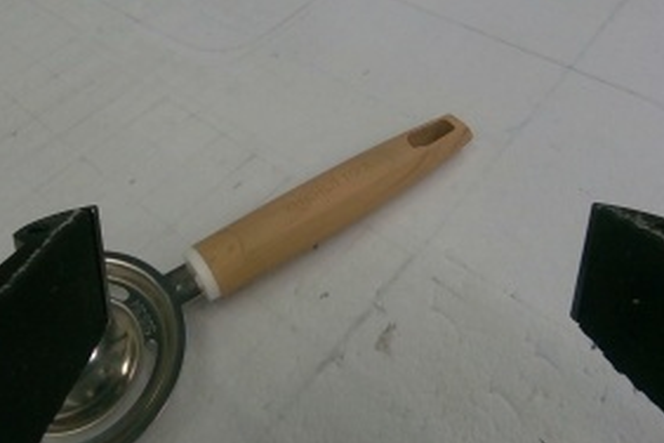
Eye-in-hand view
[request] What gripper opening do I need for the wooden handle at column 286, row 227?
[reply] About 2.0 cm, judging by the image.
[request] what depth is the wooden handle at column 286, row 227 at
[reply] I'd say 17.3 cm.
